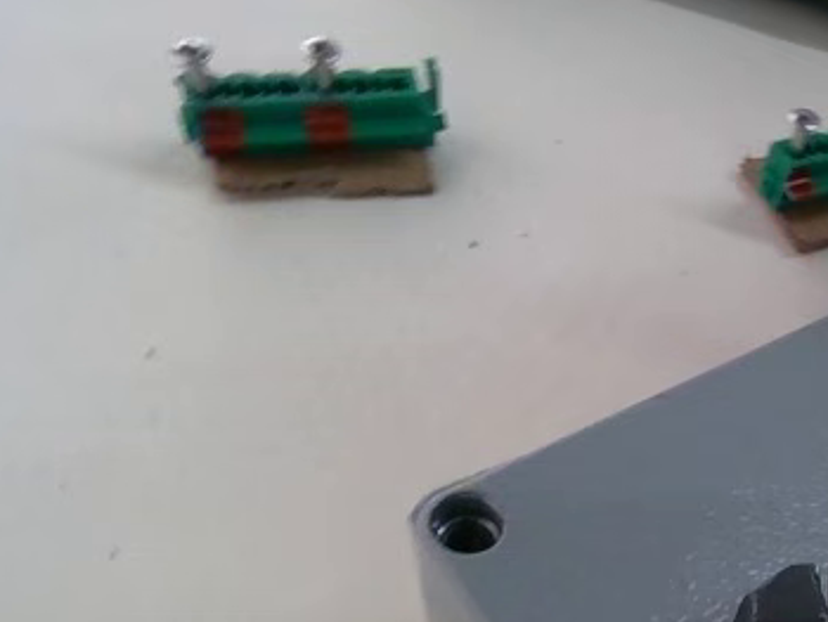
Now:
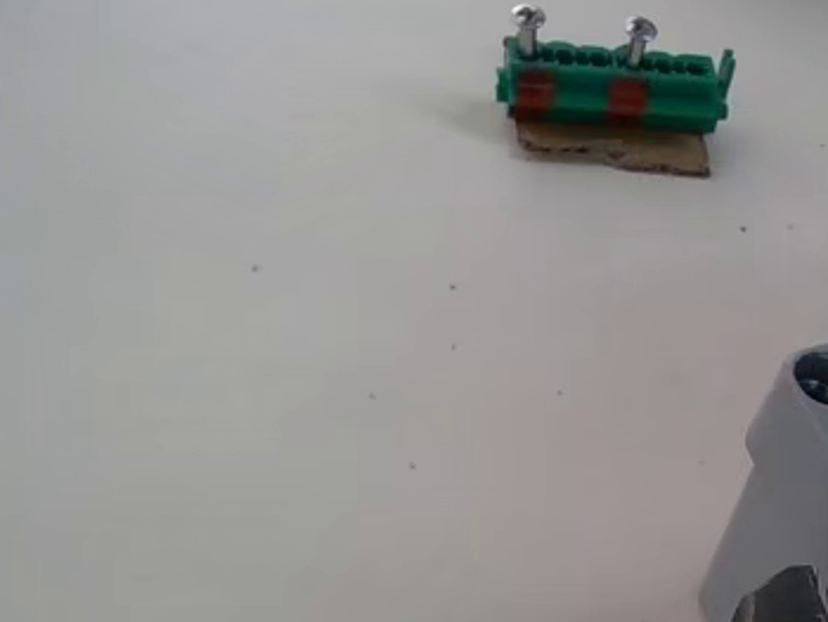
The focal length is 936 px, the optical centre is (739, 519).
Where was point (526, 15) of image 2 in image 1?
[188, 52]
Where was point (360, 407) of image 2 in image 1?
[50, 504]
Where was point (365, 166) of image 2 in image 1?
[42, 235]
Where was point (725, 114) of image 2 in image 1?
[442, 125]
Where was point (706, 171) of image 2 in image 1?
[429, 187]
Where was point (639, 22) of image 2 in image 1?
[320, 45]
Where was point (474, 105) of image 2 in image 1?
[166, 148]
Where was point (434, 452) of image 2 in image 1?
[135, 540]
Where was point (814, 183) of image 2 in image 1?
[549, 184]
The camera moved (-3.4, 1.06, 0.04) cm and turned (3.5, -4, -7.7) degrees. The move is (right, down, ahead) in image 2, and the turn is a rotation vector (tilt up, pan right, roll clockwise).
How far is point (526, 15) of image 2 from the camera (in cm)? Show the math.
In image 1: (188, 52)
Lens distortion: too large to triangulate
Depth ≈ 17.4 cm
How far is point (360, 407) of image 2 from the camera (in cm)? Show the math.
In image 1: (50, 504)
Lens distortion: too large to triangulate
Depth ≈ 14.6 cm
